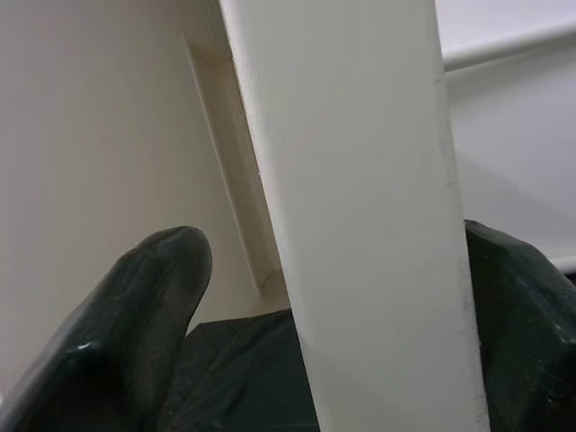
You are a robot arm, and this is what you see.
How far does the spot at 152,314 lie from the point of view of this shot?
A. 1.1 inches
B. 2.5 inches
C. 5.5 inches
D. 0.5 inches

B.

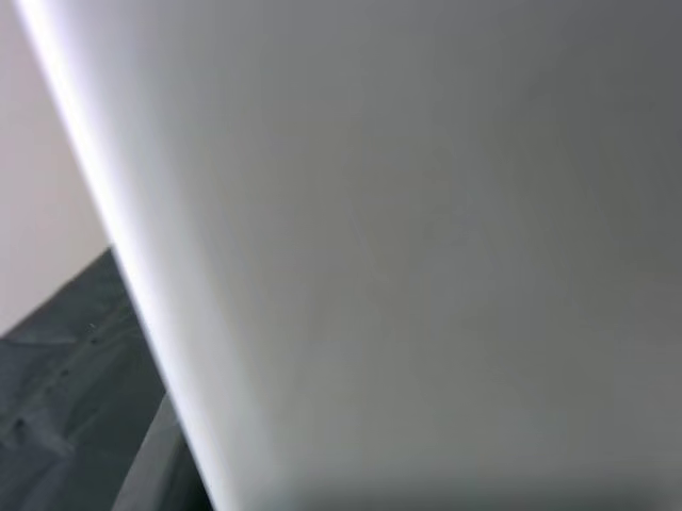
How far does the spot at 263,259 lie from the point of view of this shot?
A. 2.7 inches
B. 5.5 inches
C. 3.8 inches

A.

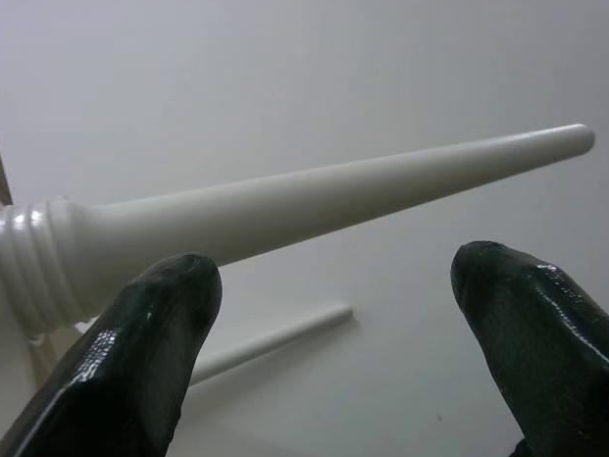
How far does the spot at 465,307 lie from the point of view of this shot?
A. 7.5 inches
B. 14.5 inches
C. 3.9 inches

C.

